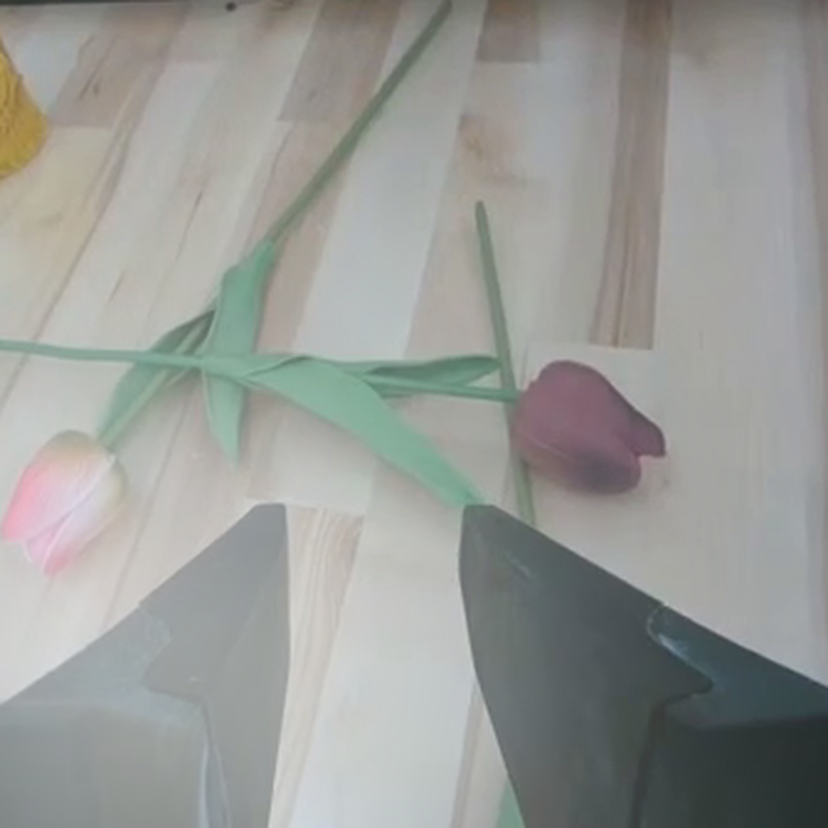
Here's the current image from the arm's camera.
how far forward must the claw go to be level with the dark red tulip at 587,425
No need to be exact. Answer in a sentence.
The remaining forward travel before the fingers are even with the dark red tulip at 587,425 is 0.13 metres.
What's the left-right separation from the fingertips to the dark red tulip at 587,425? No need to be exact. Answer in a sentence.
The side-to-side move that centers the gripper on the dark red tulip at 587,425 is 0.08 metres right.
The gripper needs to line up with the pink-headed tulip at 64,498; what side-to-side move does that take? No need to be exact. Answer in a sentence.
The left/right displacement of the pink-headed tulip at 64,498 relative to the tool tip is 0.09 metres left.
